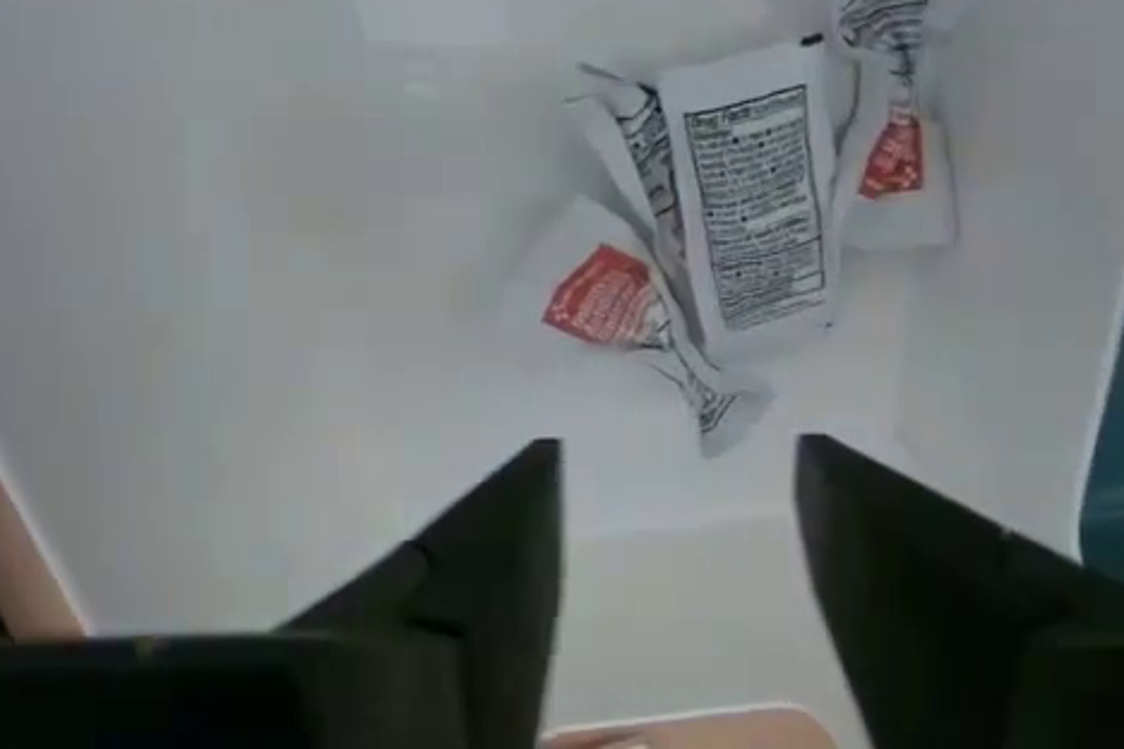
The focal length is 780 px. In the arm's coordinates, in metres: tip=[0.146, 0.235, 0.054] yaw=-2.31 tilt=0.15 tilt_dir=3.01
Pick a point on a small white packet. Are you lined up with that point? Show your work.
Small white packet: pixel (587, 294)
Spot straight below the gripper: (633, 316)
Error right in the image: about -0.009 m
Error up in the image: about 0.005 m
Image right, in the arm's axes = (cos(yaw), sin(yaw)) = (cos(-2.31), sin(-2.31)) = (-0.674, -0.739)
Image up, in the arm's axes = (-sin(yaw), cos(yaw)) = (0.739, -0.674)
Move = error right * image right + error up * image up = -0.009 * (-0.674, -0.739) + 0.005 * (0.739, -0.674) = (0.010, 0.003) m
Goal = tip + move = (0.146, 0.235) + (0.010, 0.003) = (0.156, 0.238) m
Length of the move = sqrt(0.010^2 + 0.003^2) = 0.010 m
Lined up (within 0.02 m)? 0.010 < 0.02, so yes
